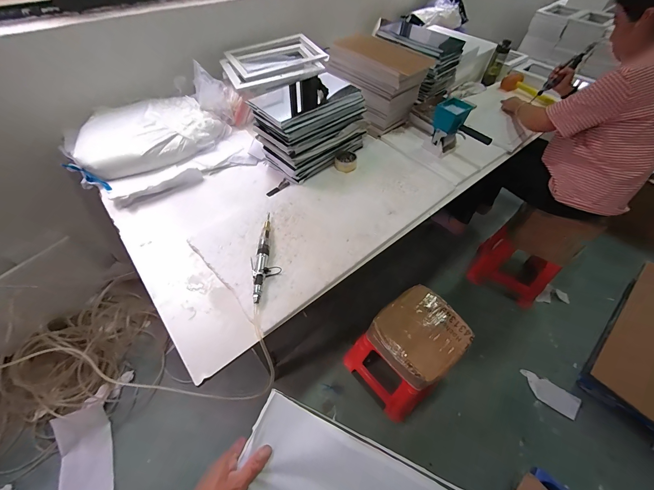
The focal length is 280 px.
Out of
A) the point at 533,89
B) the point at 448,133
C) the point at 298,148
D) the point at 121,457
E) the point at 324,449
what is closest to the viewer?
the point at 324,449

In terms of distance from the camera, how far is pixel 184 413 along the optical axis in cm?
127.0

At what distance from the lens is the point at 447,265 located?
2.05 metres

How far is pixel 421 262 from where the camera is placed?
1804 mm

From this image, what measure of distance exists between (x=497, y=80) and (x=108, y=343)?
103.51 inches

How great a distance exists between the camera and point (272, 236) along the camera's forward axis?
0.87 metres

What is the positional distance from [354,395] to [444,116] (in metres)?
1.32

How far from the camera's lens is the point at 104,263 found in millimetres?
1555

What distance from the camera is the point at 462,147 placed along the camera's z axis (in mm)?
1206

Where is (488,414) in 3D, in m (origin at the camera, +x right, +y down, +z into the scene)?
(0.783, 0.822, 1.362)

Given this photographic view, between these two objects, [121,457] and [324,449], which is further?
[121,457]

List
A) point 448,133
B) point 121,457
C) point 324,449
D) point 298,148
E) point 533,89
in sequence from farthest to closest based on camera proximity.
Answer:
point 533,89 > point 121,457 > point 448,133 > point 298,148 > point 324,449

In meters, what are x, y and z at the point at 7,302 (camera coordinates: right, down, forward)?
(-1.502, 0.270, 1.313)

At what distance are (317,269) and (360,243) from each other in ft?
0.53

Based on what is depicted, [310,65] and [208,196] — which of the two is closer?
[208,196]

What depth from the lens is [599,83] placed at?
40.04 inches

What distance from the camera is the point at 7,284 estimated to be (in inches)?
50.92

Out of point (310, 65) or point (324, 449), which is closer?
point (324, 449)

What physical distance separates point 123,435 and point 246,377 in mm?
614

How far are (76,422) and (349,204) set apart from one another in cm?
155.7

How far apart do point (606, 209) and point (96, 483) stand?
2415mm

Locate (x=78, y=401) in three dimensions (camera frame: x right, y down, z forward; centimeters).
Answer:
(-112.9, 71.3, 127.4)

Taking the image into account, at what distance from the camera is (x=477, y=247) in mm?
2064
